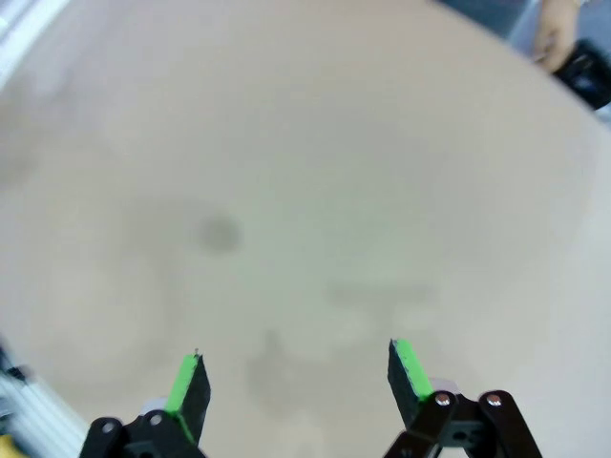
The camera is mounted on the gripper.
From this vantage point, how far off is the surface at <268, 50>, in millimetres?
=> 273 millimetres
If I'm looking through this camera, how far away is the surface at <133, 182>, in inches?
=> 10.7 inches
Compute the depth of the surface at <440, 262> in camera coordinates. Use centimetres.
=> 25.8 centimetres
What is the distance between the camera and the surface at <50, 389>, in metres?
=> 0.271 metres
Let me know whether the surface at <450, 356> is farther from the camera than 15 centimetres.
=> yes
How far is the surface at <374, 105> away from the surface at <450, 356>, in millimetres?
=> 215 millimetres
